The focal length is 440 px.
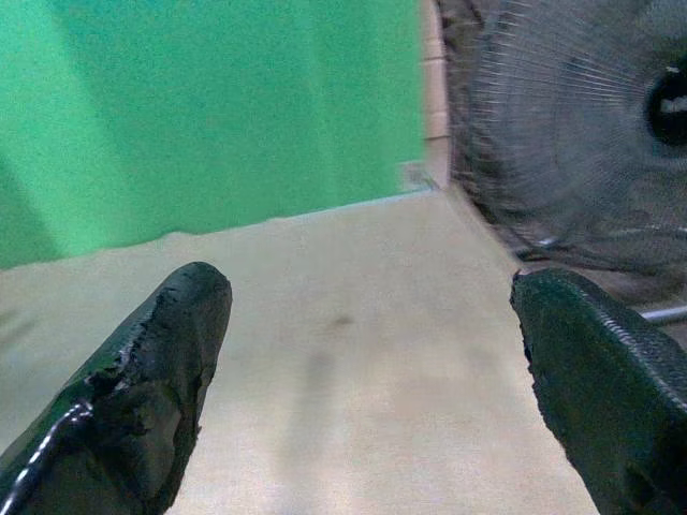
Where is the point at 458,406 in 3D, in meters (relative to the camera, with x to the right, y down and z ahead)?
(0.054, 0.071, 0.203)

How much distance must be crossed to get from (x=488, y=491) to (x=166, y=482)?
0.462 ft

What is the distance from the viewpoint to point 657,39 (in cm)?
43.3

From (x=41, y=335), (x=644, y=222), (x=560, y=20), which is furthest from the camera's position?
(x=644, y=222)

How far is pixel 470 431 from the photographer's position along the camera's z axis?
191mm

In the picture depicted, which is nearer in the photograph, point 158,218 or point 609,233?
point 158,218

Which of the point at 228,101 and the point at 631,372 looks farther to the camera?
the point at 228,101

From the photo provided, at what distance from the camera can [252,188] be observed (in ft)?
1.253

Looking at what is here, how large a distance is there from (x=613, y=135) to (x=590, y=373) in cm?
49.7

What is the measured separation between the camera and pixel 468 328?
24.7cm

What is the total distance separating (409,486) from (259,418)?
0.081 metres

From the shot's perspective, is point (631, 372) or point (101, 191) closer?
point (631, 372)

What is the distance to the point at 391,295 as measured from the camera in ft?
0.938

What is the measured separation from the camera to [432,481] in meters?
0.175

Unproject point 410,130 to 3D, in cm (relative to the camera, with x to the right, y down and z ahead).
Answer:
(5.7, -10.4, 36.8)

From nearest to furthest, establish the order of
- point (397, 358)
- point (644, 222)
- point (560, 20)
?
point (397, 358), point (560, 20), point (644, 222)

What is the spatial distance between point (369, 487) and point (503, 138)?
42.6 centimetres

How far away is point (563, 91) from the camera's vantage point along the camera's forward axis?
1.513 feet

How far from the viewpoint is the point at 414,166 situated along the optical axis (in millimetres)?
385

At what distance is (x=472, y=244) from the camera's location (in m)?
0.323

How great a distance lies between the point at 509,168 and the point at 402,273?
0.281 metres

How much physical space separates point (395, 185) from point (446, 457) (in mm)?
256

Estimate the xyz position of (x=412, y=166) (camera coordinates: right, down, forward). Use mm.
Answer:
(62, -76, 385)
